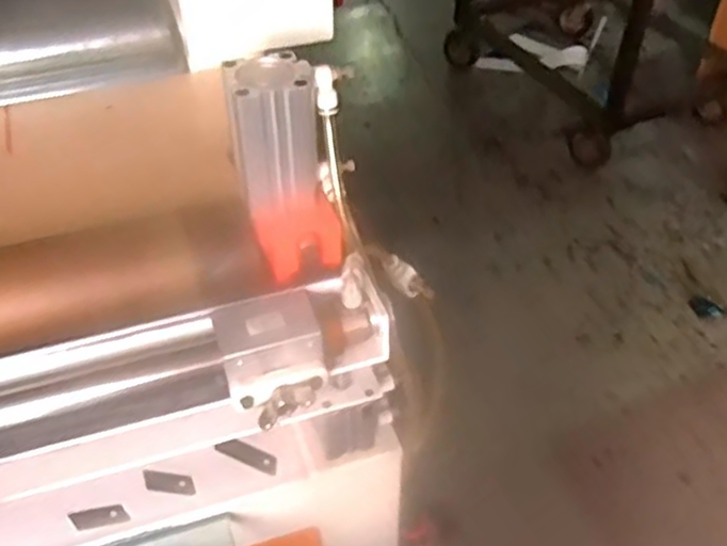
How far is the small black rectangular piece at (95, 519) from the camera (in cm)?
63.5
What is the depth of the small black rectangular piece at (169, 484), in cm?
65.9
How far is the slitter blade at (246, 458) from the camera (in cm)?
67.6
